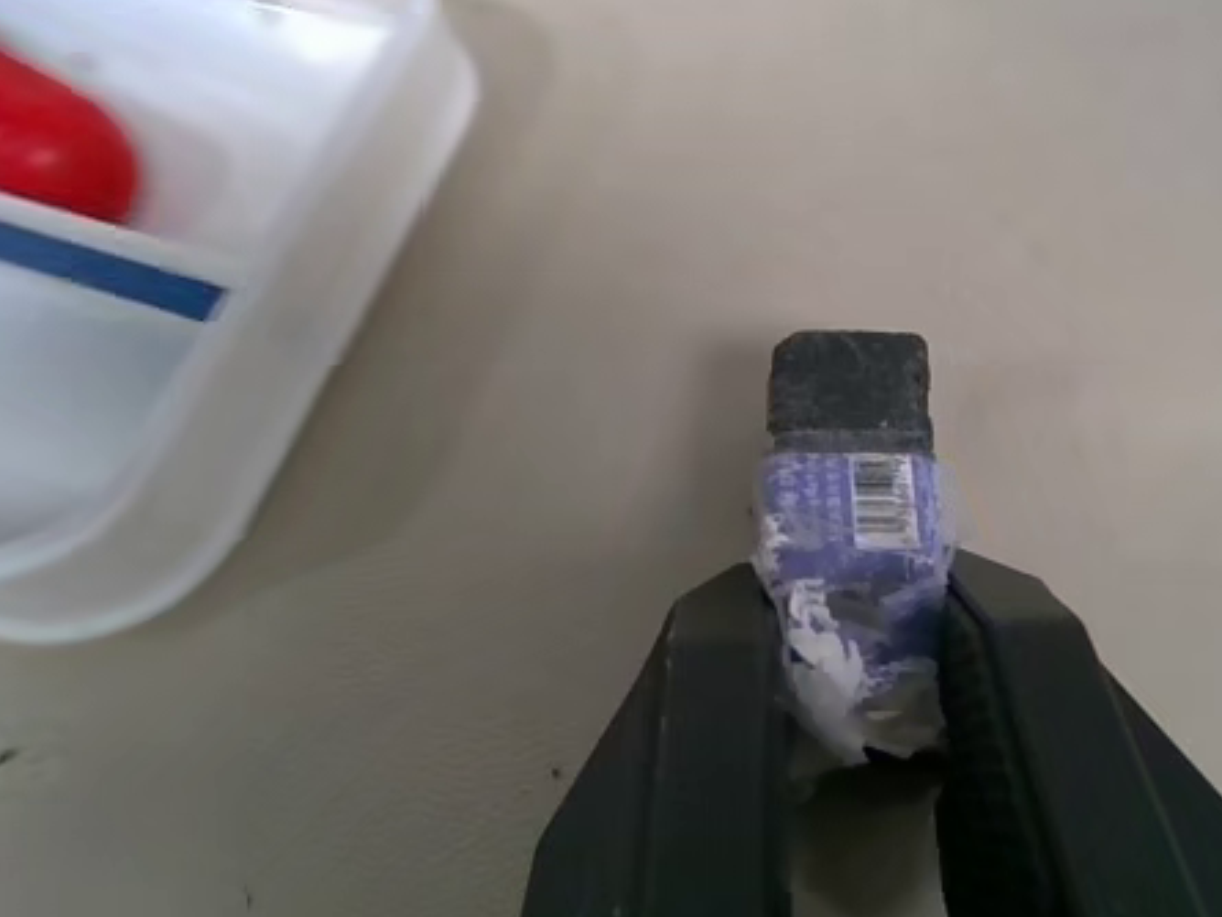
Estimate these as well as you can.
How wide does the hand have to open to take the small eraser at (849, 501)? approx. 0.016 m
